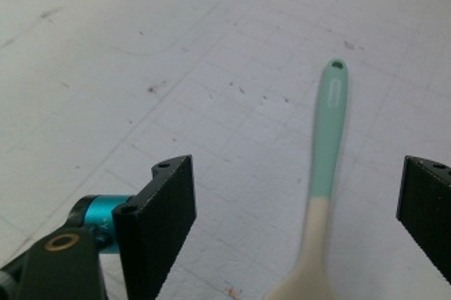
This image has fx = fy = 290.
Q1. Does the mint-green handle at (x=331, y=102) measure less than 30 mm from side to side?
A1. Yep.

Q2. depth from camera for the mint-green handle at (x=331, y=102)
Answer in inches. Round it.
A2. 7 in.

